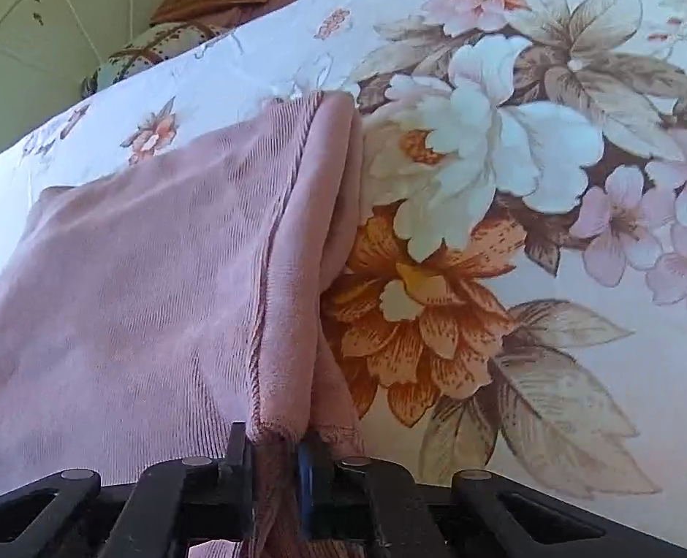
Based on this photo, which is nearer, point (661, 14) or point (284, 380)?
point (284, 380)

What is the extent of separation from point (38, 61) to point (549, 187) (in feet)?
4.823

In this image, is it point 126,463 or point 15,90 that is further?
point 15,90

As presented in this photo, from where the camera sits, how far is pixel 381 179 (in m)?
0.244

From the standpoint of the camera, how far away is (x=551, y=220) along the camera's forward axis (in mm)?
187

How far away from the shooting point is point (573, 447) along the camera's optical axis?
13.7 centimetres

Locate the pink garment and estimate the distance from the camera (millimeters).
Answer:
[143, 296], 190 millimeters

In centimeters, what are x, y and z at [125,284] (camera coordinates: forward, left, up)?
(20.0, 8.4, -0.2)

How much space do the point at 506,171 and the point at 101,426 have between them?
179 mm

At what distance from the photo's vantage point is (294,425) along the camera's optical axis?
127mm

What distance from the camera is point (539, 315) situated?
16.7 centimetres

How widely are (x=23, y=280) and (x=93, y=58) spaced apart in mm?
1472

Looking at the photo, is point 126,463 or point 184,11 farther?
point 184,11

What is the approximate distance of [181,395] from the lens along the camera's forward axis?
0.153m

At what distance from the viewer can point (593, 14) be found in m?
0.241

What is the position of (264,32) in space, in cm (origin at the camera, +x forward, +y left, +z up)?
(43.9, 6.4, 21.7)

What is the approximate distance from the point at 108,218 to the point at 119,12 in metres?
1.701

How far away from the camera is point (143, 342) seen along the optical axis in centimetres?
17.6

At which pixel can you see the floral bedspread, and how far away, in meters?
(640,165), 0.180 meters
